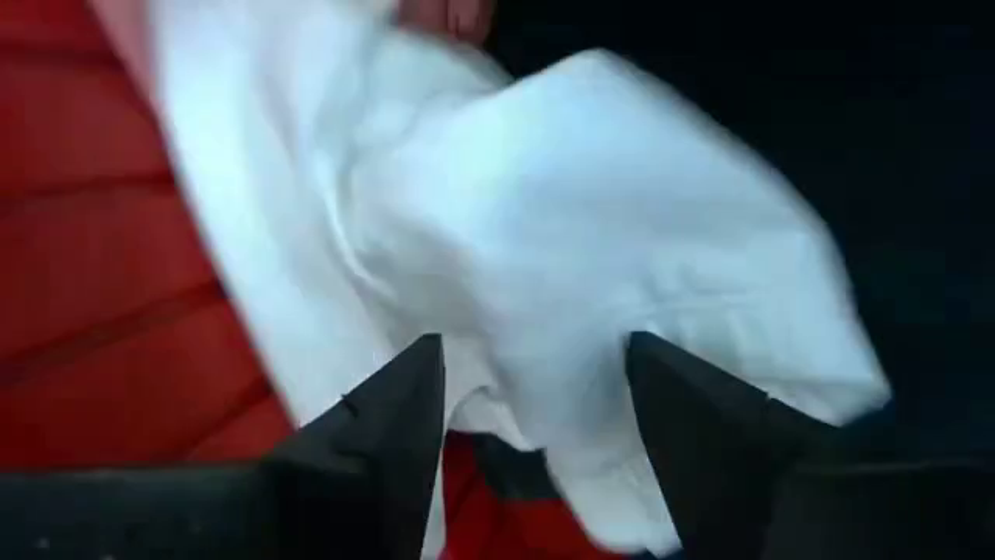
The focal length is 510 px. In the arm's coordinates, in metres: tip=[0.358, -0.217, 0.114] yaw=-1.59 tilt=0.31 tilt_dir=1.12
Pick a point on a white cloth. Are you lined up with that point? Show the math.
White cloth: at (534, 217)
Where the gripper would land: (548, 357)
Gap right in the picture ≈ -0.004 m
Gap up in the picture ≈ 0.032 m
Picture right, in the arm's axes = (cos(yaw), sin(yaw)) = (cos(-1.59), sin(-1.59)) = (-0.019, -1.000)
Picture up, in the arm's axes = (-sin(yaw), cos(yaw)) = (1.000, -0.019)
Move = gap right × picture right + gap up × picture up = -0.004 × (-0.019, -1.000) + 0.032 × (1.000, -0.019) = (0.032, 0.003) m
New position = tip + move = (0.358, -0.217) + (0.032, 0.003) = (0.390, -0.214) m
Length of the move = √(0.032² + 0.003²) = 0.032 m
Lined up (within 0.02 m)? 0.032 ≥ 0.02, so no
